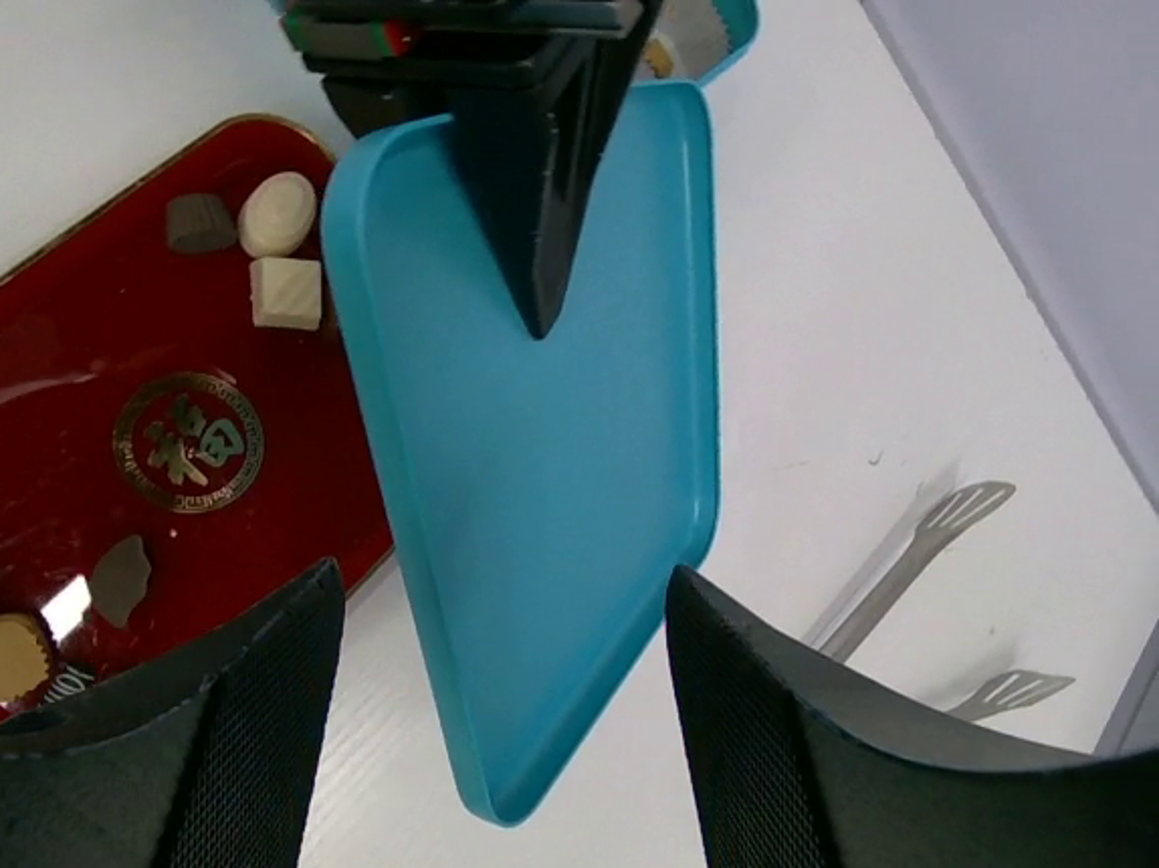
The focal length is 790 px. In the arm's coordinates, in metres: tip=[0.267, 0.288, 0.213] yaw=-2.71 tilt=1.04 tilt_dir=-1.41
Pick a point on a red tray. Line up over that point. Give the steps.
Red tray: pixel (13, 443)
Where the gripper would land: (442, 576)
Error right in the image ≈ -0.106 m
Error up in the image ≈ 0.044 m
Image right, in the arm's axes = (cos(yaw), sin(yaw)) = (cos(-2.71), sin(-2.71)) = (-0.908, -0.418)
Image up, in the arm's axes = (-sin(yaw), cos(yaw)) = (0.418, -0.908)
Move = error right × image right + error up × image up = -0.106 × (-0.908, -0.418) + 0.044 × (0.418, -0.908) = (0.115, 0.004) m
Target = tip + move = (0.267, 0.288) + (0.115, 0.004) = (0.382, 0.292) m
Distance to move = √(0.115² + 0.004²) = 0.115 m
Lined up before the move (within 0.02 m)? 0.115 ≥ 0.02, so no
